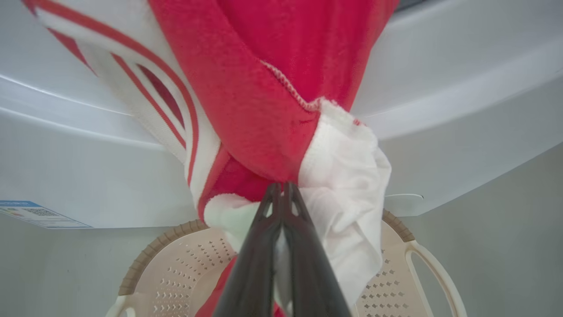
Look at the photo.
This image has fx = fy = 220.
**Pick the nearer of the point at (159, 197) and the point at (466, 278). Answer in JSON.**
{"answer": "point at (159, 197)"}

**I want to know how far the point at (394, 256) is from the camera. Report lengths in metres. Answer in JSON.**
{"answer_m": 0.220}

**At what distance from the camera does the point at (395, 285) appear? Report lengths in metres. Answer in JSON.**
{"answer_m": 0.218}

**Which is the far one, the point at (63, 294) or the point at (406, 258)? Answer in JSON.**
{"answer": "point at (63, 294)"}

**How far away from the viewer does the point at (478, 217) sit? Report lengths in metres. Answer in JSON.**
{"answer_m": 0.425}

